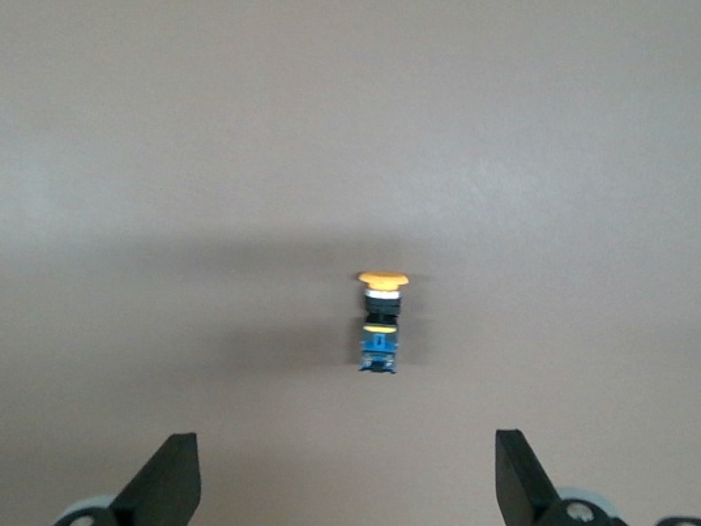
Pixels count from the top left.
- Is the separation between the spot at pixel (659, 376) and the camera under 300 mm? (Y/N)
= N
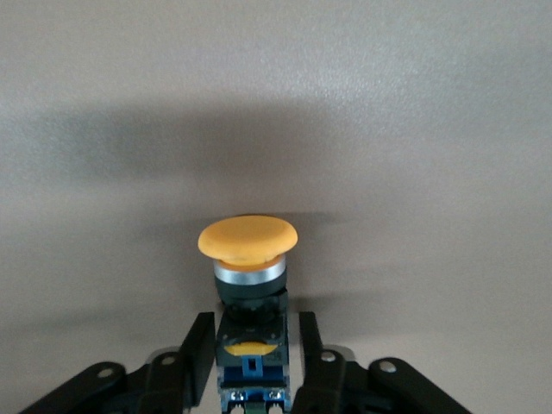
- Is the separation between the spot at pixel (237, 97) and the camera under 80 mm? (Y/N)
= N
